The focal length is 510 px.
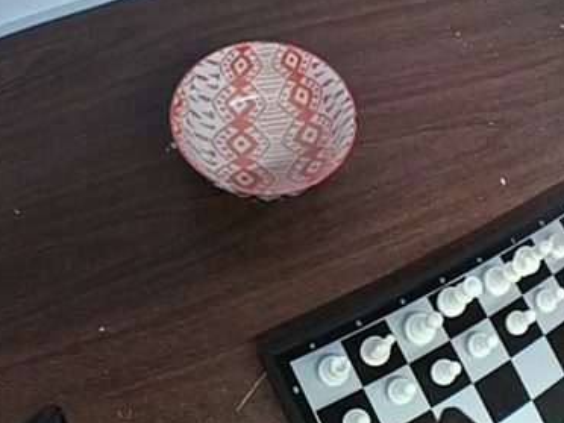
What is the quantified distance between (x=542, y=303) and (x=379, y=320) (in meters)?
0.115

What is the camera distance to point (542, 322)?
1.019ft

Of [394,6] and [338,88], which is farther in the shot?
[394,6]

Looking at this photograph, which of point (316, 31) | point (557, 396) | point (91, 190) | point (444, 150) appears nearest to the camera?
point (557, 396)

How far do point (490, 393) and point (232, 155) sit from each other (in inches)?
9.24

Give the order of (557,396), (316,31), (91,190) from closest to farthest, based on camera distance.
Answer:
(557,396), (91,190), (316,31)

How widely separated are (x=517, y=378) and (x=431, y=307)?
0.249ft

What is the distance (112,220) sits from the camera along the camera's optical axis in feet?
1.111

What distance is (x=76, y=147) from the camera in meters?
0.361

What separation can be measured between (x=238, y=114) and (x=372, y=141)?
4.03 inches

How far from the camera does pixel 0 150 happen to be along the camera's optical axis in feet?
1.166

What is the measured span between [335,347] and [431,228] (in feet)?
0.377

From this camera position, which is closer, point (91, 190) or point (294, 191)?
point (294, 191)

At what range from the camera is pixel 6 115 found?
0.369 metres

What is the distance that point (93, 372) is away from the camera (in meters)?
0.295

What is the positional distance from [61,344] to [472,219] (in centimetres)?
29.7

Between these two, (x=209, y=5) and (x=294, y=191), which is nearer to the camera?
(x=294, y=191)

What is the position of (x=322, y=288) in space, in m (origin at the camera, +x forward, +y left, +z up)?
(0.329, -0.026, -0.050)

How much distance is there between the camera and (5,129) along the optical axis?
1.195 ft

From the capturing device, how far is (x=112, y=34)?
410 mm

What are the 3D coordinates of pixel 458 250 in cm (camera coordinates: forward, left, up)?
(34.7, -12.5, -2.9)

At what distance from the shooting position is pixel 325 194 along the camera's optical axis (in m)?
0.358

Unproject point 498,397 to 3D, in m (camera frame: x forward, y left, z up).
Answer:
(0.289, -0.136, -0.118)
